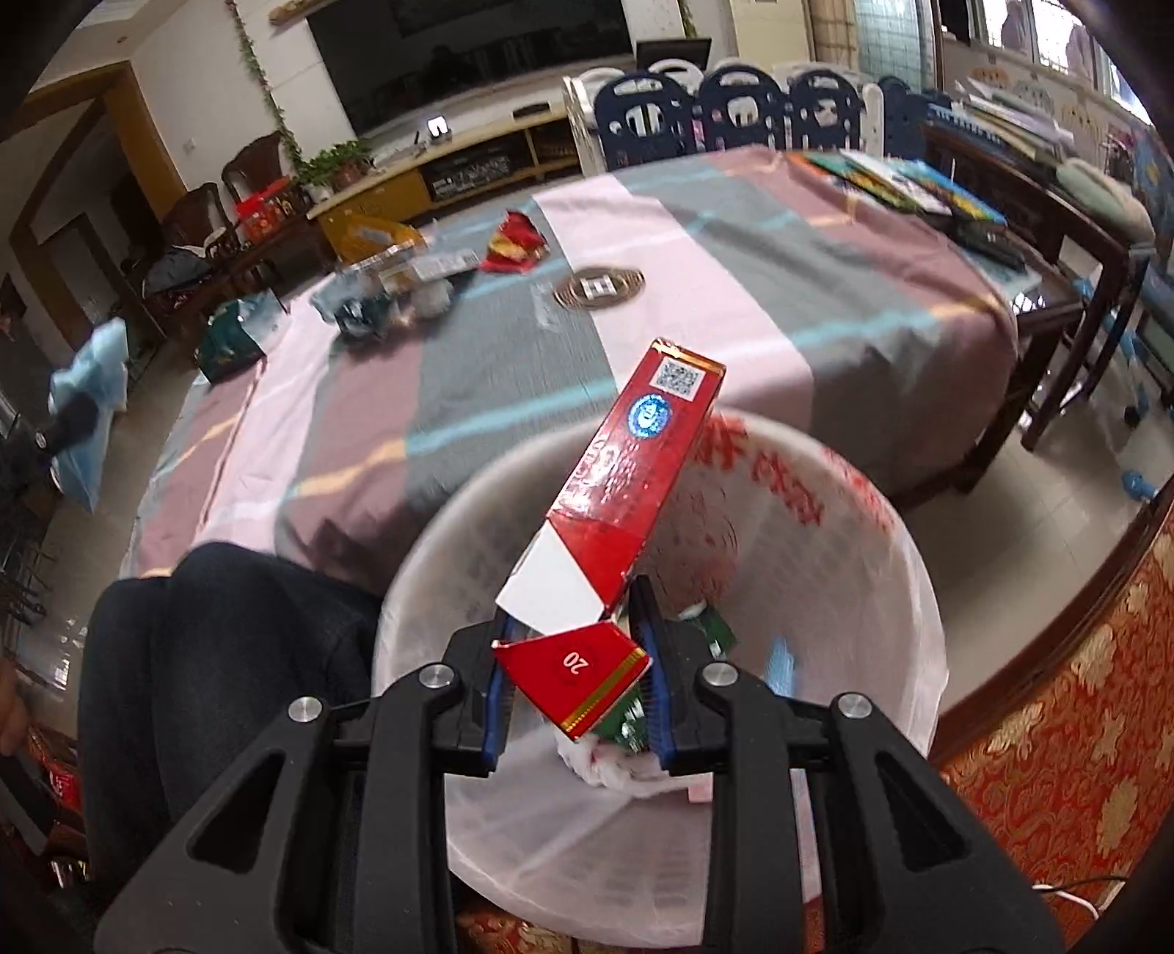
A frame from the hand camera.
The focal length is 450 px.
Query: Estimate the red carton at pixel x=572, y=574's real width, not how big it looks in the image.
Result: About 2.2 centimetres
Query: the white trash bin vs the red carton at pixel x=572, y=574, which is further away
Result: The white trash bin
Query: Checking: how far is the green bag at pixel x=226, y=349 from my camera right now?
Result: About 48.7 centimetres
